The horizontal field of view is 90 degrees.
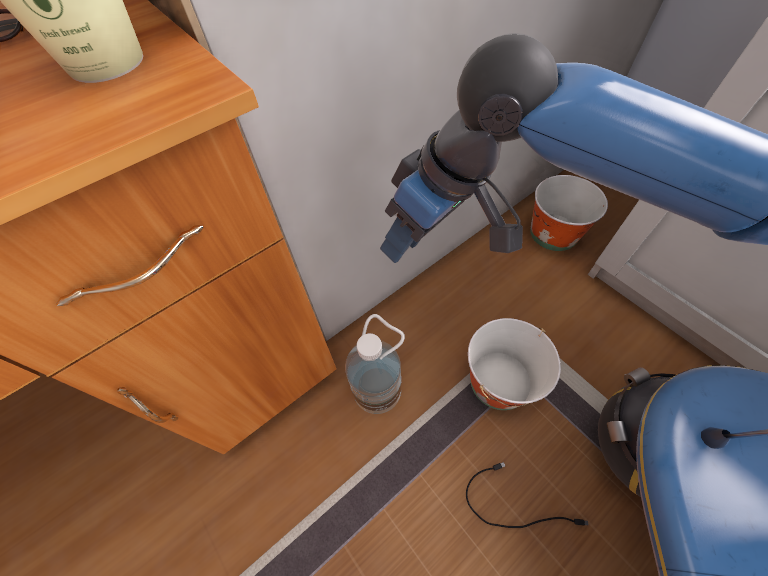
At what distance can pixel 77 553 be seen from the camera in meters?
0.734

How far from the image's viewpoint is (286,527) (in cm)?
74.2

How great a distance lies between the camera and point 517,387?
2.816 ft

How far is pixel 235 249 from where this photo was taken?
450 millimetres

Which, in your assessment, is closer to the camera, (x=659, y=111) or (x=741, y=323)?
(x=659, y=111)

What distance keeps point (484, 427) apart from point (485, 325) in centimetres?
22.2

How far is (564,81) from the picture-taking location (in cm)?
27.9

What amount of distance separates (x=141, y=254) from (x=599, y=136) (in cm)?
41.4

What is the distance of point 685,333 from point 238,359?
0.988 metres

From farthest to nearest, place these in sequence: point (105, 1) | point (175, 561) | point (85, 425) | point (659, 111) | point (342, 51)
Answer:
point (85, 425)
point (175, 561)
point (342, 51)
point (105, 1)
point (659, 111)

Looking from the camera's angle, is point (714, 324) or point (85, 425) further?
point (85, 425)

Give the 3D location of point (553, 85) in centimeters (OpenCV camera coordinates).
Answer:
(12.4, -14.8, 27.9)

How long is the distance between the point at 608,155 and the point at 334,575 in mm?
787

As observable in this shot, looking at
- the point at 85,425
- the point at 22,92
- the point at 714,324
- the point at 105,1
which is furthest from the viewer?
the point at 85,425

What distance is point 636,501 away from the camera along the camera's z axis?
0.736m

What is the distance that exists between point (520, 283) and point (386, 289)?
1.182 feet

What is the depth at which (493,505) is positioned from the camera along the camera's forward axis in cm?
74.3

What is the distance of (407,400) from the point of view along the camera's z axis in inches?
34.05

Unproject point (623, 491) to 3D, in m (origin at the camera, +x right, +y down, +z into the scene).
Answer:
(0.467, 0.397, 0.746)

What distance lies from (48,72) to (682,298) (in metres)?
1.087

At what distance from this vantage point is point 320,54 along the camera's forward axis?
0.458 meters

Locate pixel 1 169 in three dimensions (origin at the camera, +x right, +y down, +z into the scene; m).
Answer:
(-0.264, -0.082, 0.264)

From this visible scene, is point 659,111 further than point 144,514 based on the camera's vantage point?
No
